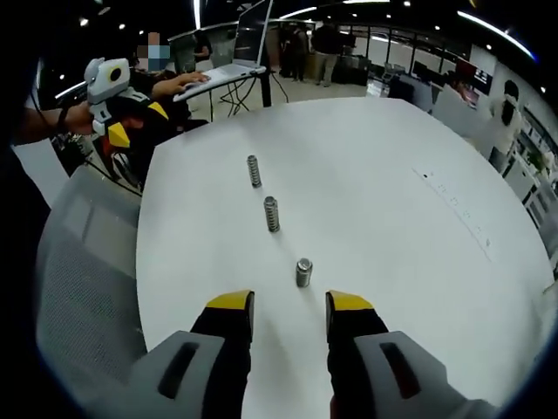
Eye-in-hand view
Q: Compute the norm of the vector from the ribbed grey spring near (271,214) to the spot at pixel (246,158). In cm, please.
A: 19.1
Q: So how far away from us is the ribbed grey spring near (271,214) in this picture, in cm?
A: 21.9
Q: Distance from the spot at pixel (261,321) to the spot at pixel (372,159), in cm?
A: 35.9
